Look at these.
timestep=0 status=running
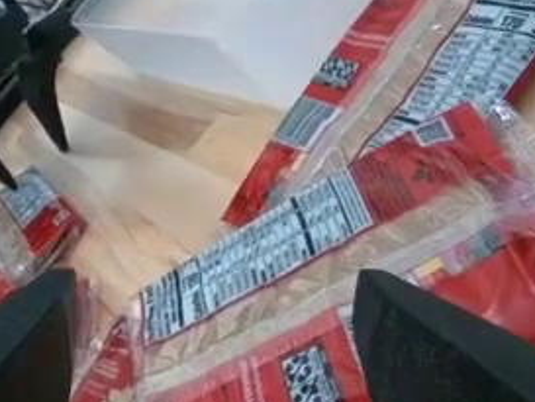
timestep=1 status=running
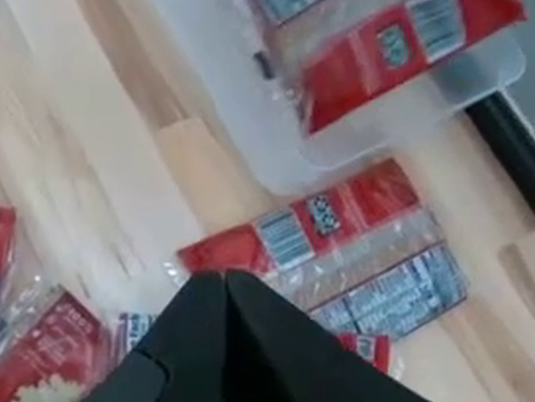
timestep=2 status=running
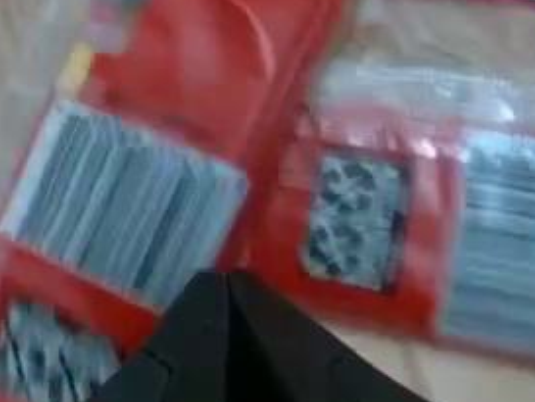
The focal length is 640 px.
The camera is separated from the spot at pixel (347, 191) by 5.0 inches.
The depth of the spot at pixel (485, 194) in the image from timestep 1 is 19.1 inches.
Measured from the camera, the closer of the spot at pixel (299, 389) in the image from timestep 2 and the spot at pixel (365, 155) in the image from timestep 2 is the spot at pixel (299, 389) in the image from timestep 2.
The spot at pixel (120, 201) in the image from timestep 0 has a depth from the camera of 16.6 inches.
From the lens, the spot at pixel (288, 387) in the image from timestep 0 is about 8.9 inches away.
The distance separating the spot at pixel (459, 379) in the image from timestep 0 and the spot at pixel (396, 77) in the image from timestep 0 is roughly 9.7 inches.
